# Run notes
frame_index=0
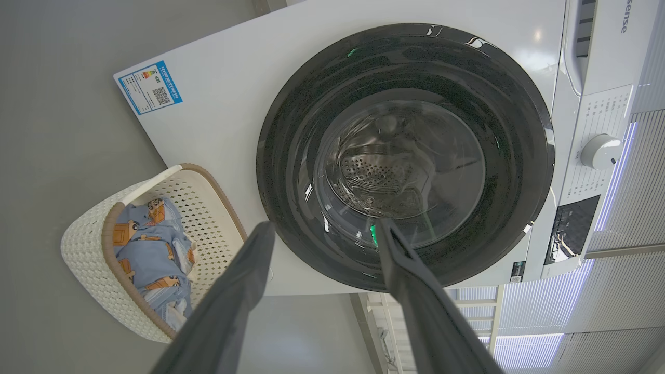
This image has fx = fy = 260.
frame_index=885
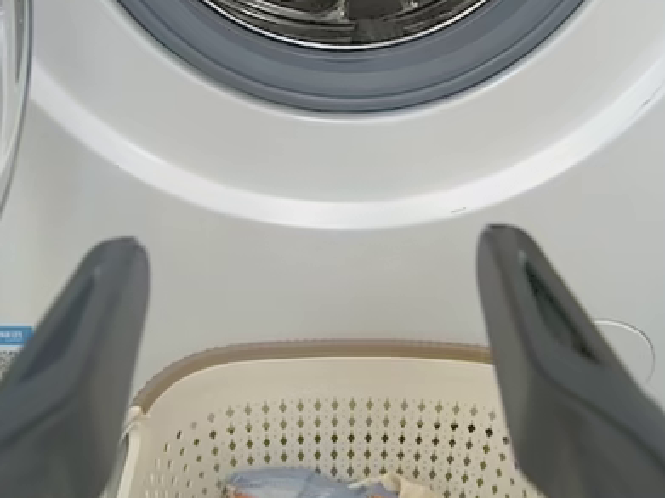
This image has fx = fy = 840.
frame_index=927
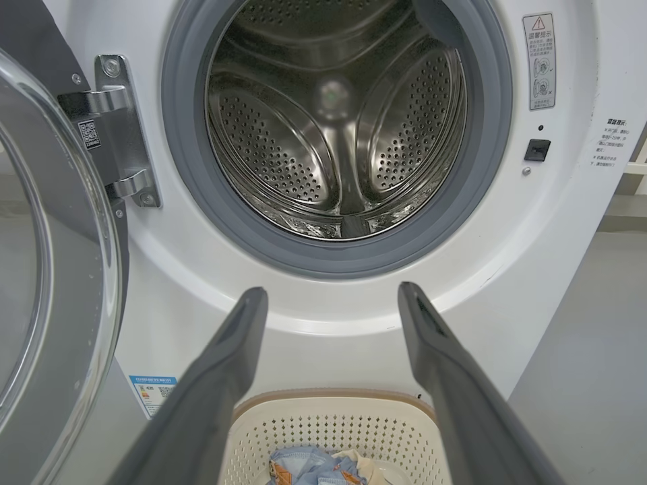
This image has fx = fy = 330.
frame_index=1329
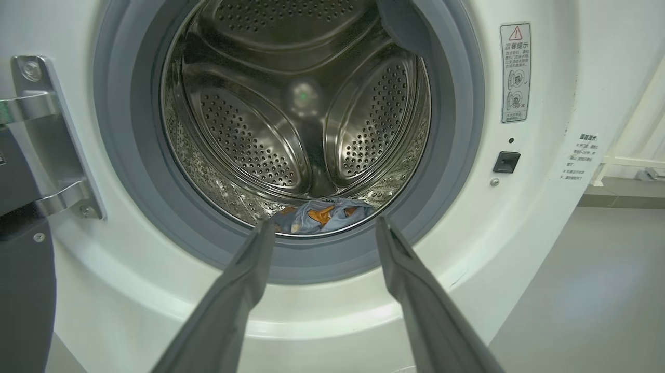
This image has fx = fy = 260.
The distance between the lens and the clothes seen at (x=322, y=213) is 0.401 meters.
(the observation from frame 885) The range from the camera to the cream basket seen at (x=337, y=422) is 0.604 meters.
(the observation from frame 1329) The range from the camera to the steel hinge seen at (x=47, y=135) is 0.176 meters.
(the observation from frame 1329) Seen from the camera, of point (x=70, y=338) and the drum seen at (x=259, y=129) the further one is the drum seen at (x=259, y=129).
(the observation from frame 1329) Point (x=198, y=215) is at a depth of 0.269 meters.
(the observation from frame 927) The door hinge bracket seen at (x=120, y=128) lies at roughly 0.283 meters from the camera.
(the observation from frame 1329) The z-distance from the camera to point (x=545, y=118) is 0.221 meters.
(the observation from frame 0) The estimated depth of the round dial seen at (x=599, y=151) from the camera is 0.361 meters.
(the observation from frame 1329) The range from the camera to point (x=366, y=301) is 0.318 meters.
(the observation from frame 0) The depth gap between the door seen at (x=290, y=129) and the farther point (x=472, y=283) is 0.137 meters.
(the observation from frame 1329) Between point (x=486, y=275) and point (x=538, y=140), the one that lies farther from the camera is point (x=486, y=275).
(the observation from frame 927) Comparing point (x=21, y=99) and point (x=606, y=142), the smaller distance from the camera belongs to point (x=21, y=99).
